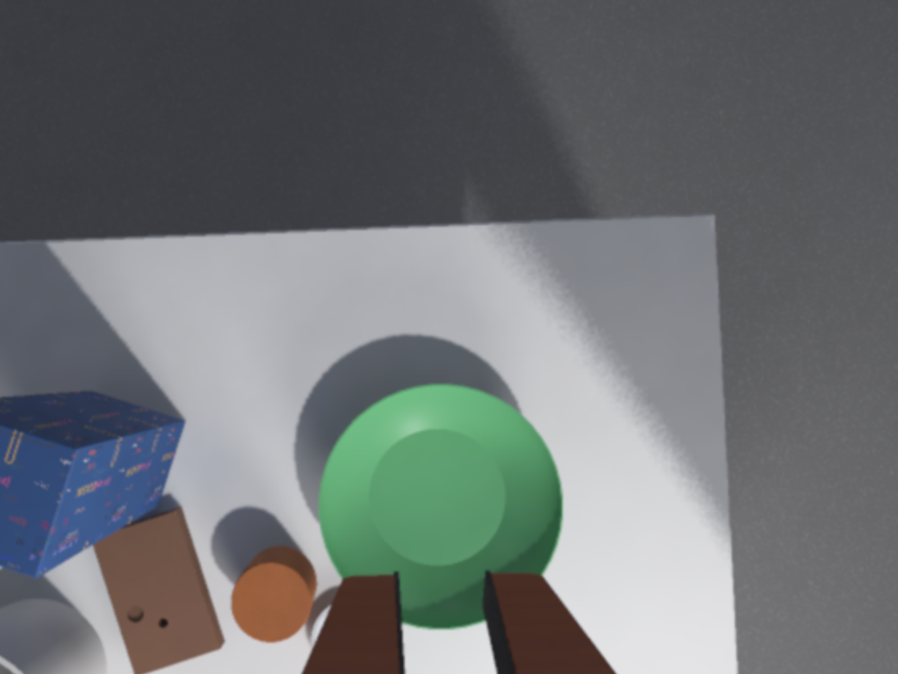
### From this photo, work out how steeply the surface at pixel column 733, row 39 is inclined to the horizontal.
0°.

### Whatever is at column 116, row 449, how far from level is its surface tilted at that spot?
90°.

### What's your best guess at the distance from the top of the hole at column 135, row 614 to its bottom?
0.3 cm.

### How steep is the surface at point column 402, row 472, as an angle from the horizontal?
0°.

